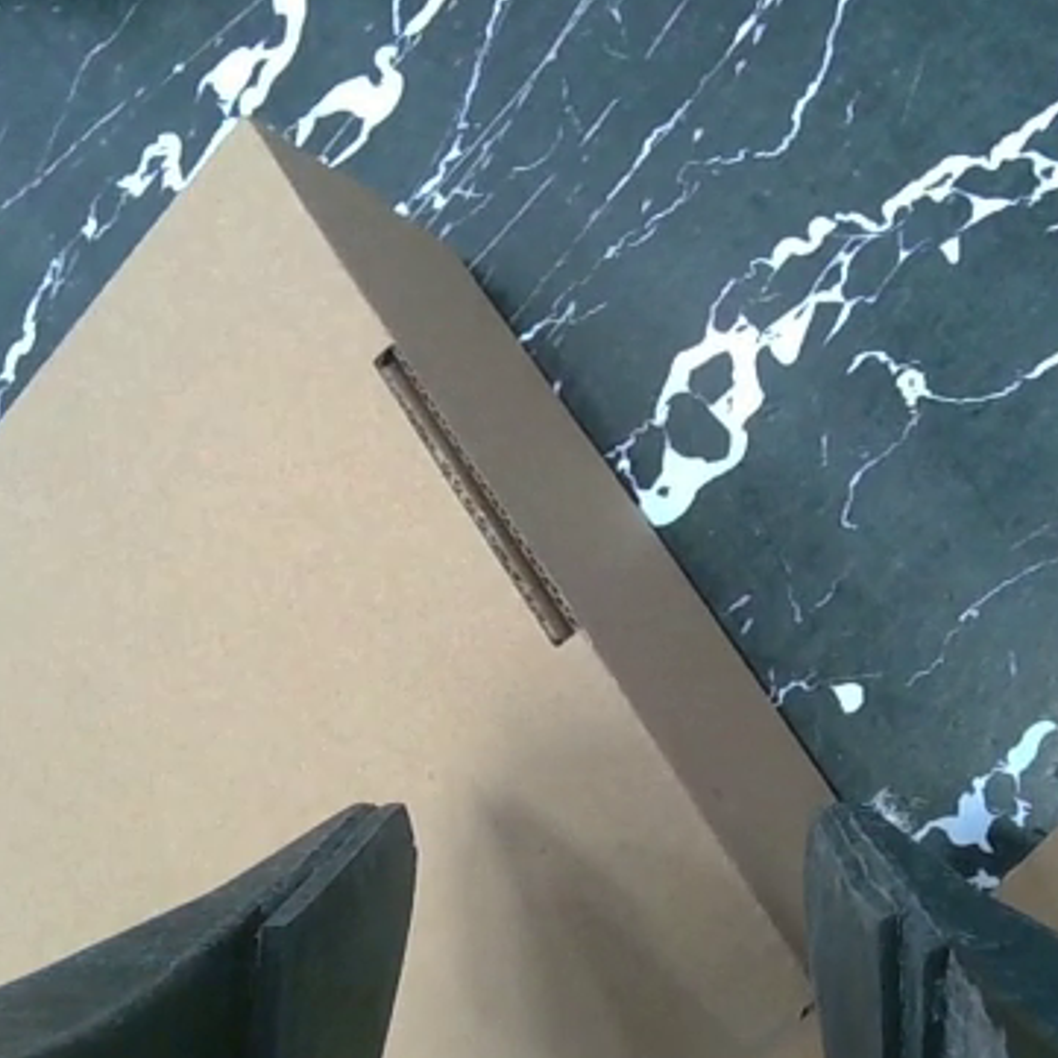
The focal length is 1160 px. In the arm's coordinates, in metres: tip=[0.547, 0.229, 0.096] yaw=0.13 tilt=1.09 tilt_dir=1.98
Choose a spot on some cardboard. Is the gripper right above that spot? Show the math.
Cardboard: pixel (203, 613)
Spot straight below the gripper: (639, 822)
Gap right in the image ≈ -0.083 m
Gap up in the image ≈ 0.037 m
Image right, in the arm's axes = (cos(yaw), sin(yaw)) = (cos(0.13), sin(0.13)) = (0.992, 0.130)
Image up, in the arm's axes = (-sin(yaw), cos(yaw)) = (-0.130, 0.992)
Move = gap right × image right + gap up × image up = -0.083 × (0.992, 0.130) + 0.037 × (-0.130, 0.992) = (-0.087, 0.026) m
Goal = tip + move = (0.547, 0.229) + (-0.087, 0.026) = (0.460, 0.255) m
Length of the move = √((-0.087)² + 0.026²) = 0.091 m
Lined up (within 0.02 m)? 0.091 ≥ 0.02, so no
